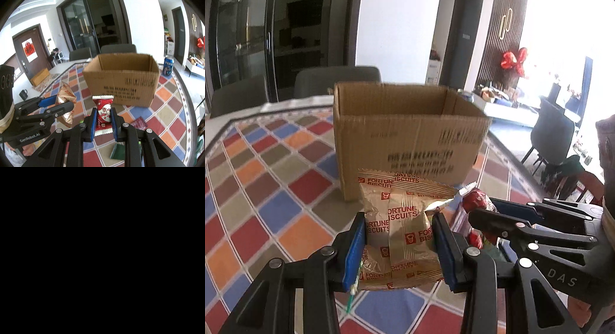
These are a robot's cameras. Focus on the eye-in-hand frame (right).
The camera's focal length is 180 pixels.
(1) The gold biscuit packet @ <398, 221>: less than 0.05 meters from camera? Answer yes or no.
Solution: no
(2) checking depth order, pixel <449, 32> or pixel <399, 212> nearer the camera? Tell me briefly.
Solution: Pixel <399, 212>, it seems.
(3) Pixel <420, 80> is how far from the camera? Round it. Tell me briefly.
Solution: 1.5 meters from the camera.
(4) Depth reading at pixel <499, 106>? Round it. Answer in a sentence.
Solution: I'd say 2.2 meters.
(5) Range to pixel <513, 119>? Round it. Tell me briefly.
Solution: Approximately 2.5 meters.
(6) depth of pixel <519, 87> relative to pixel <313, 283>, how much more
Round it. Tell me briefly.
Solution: 2.4 meters.
